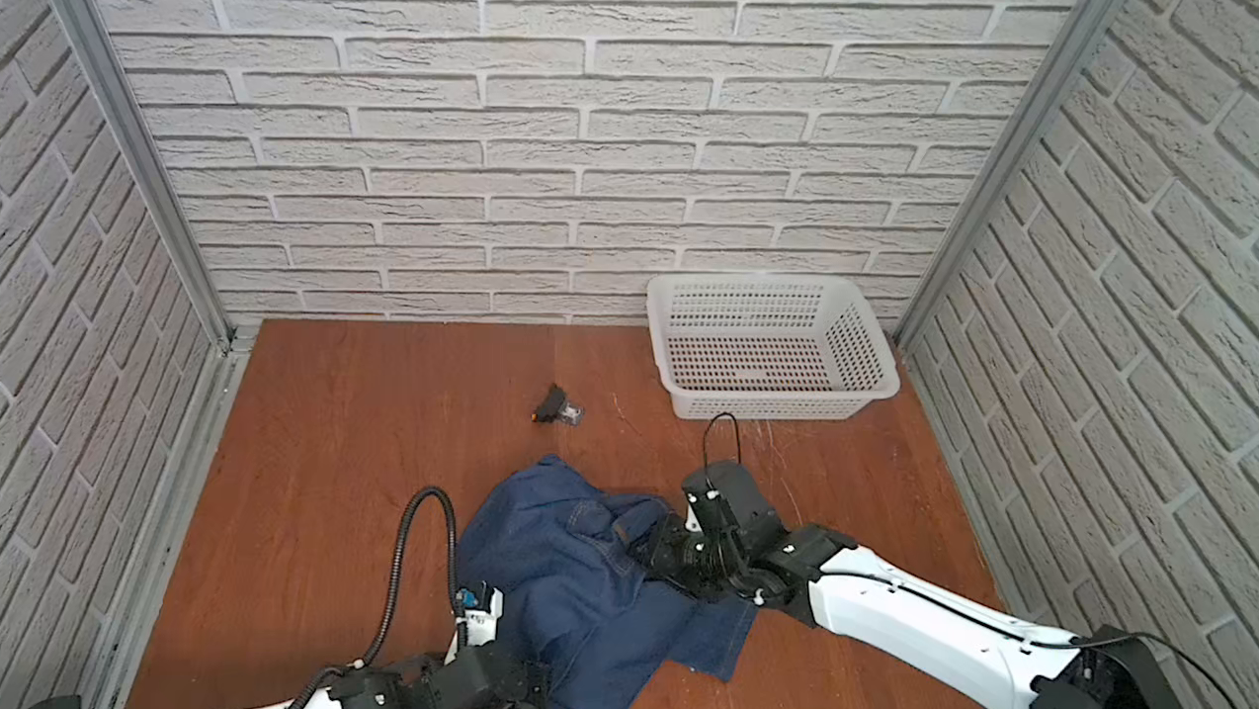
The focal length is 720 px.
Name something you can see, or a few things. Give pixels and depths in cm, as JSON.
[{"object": "small black clip object", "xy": [553, 407], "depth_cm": 111.9}, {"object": "white plastic laundry basket", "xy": [800, 348], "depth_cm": 123.3}]
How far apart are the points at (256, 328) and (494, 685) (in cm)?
87.4
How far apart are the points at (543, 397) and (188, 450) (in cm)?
56.8
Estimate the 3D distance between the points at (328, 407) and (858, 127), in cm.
88.7
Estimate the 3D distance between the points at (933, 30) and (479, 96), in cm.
58.0
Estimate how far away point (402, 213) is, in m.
1.103
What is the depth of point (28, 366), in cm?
78.5
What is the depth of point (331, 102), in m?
0.967
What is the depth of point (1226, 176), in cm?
69.9
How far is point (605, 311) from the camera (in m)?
1.256
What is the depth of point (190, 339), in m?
1.192
